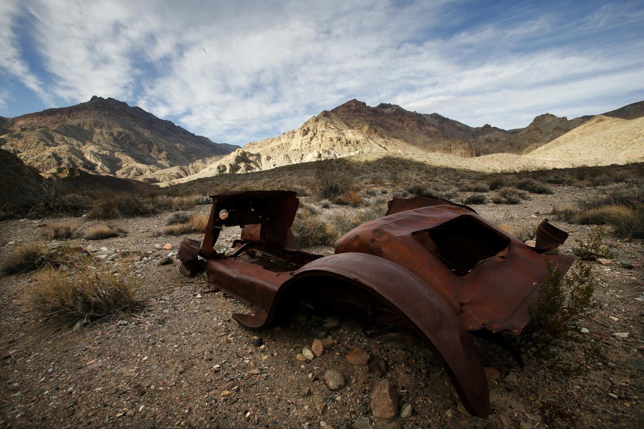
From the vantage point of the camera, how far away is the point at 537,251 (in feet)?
7.34

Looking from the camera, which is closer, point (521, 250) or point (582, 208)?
point (521, 250)

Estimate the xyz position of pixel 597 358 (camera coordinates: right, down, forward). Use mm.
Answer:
(1822, 952, 1756)

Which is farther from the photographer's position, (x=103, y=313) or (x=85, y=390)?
(x=103, y=313)

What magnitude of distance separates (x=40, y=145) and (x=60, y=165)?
26.2m

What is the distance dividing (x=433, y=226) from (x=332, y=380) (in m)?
1.26

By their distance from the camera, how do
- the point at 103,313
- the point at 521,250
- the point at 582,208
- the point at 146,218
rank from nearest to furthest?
the point at 521,250, the point at 103,313, the point at 582,208, the point at 146,218

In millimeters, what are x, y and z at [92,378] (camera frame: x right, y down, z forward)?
(-1514, 1081, 1749)

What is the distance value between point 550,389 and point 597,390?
0.26 m

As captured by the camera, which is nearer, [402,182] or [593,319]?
[593,319]

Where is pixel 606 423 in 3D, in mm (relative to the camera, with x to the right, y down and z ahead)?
(1397, 1028, 1302)

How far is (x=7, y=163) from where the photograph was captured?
38.5ft

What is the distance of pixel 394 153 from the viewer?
129 ft

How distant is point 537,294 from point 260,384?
1871 mm

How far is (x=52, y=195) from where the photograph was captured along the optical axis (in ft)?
29.9

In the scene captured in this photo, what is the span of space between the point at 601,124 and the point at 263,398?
86582 millimetres

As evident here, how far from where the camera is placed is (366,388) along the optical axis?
1570mm

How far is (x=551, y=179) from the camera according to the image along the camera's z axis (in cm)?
1543

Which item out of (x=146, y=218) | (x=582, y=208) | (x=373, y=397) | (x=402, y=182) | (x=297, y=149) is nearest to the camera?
(x=373, y=397)

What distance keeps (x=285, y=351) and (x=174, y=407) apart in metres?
0.72

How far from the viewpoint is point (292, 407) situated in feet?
4.91

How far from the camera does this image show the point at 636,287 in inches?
109

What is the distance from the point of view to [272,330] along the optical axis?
2195 millimetres
